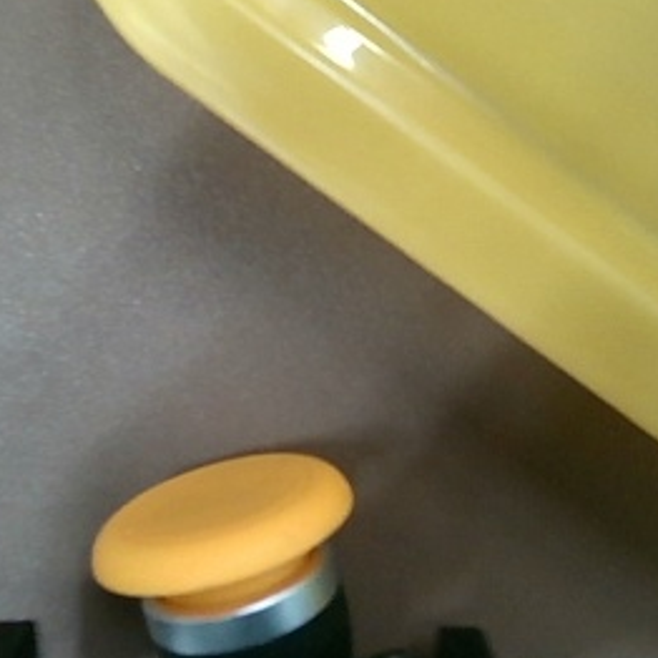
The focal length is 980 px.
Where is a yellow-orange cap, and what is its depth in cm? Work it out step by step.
Pixel: (239, 521)
Edge pixels: (95, 577), (350, 492)
Apparent span = sqrt((350 - 95)^2 + (577 - 492)^2) = 269 px
Physical span ≈ 3.9 cm
Depth = focal length * physical span / apparent span = 980 * 3.9 / 269 = 14.2 cm
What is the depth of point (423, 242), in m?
0.12
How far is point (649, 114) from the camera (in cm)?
15.0
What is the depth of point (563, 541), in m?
0.16
